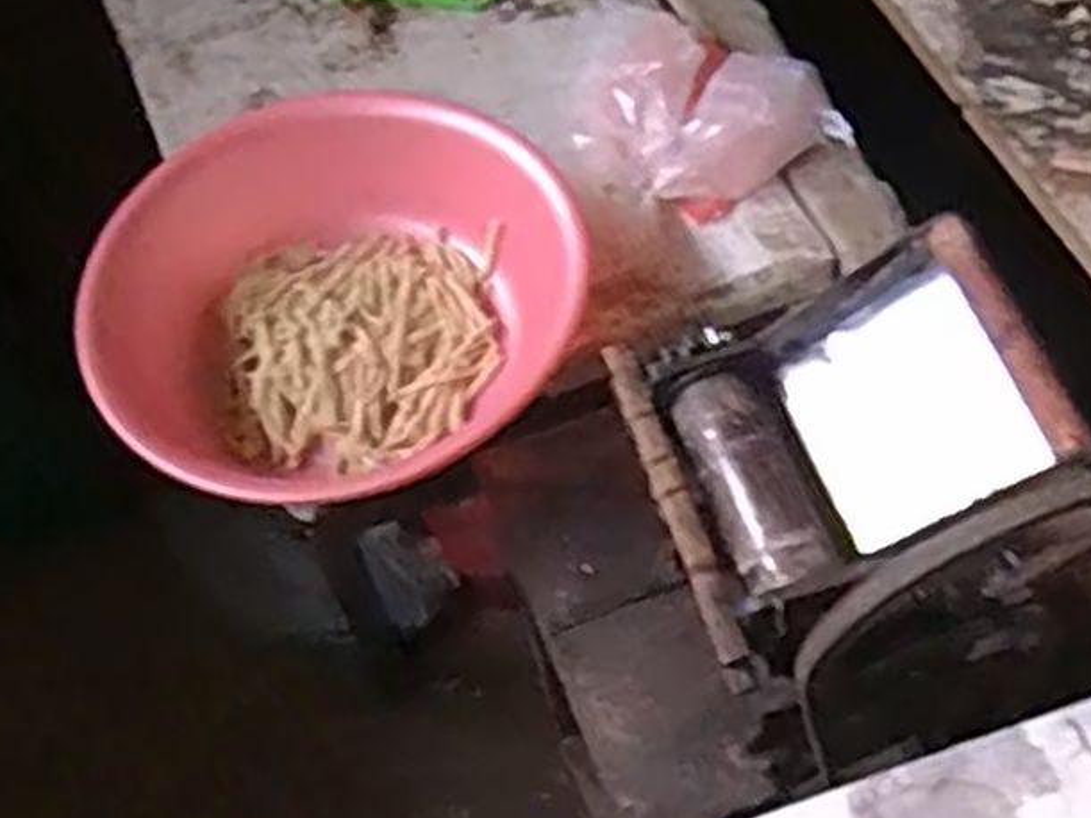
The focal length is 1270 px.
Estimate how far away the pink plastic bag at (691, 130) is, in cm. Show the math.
Endpoints: (584, 35), (848, 129)
Physical span ≈ 27.7 cm
Apparent span = √((848 − 584)² + (129 − 35)²) = 280 px
Distance = focal length × physical span / apparent span = 1270 × 27.7 / 280 = 125.6 cm
